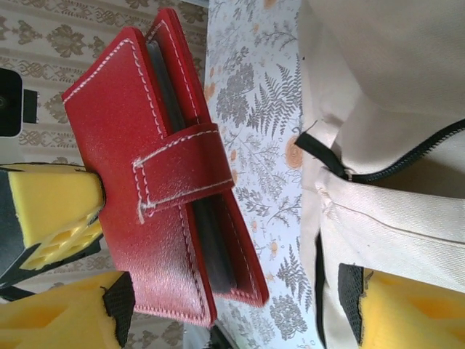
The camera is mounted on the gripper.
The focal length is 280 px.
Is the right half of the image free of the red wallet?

Yes.

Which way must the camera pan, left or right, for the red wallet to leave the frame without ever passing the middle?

Right.

